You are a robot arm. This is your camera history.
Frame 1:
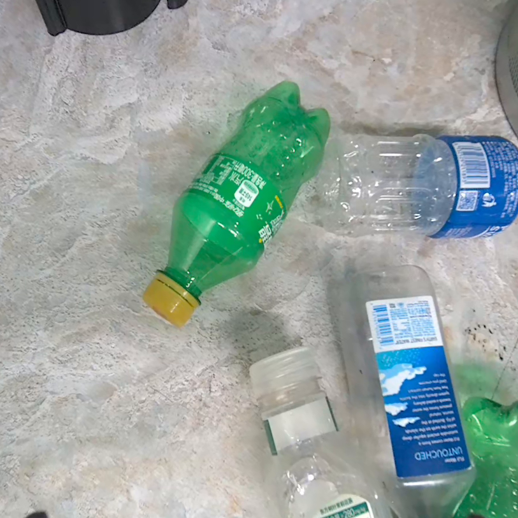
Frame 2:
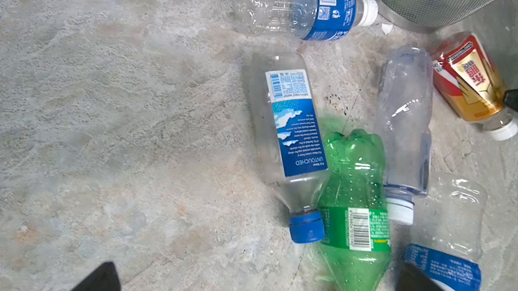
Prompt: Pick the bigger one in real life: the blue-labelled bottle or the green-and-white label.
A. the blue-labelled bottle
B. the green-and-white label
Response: A

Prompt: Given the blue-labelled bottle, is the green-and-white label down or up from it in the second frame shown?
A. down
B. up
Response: A

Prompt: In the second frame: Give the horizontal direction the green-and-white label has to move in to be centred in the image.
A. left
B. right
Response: A

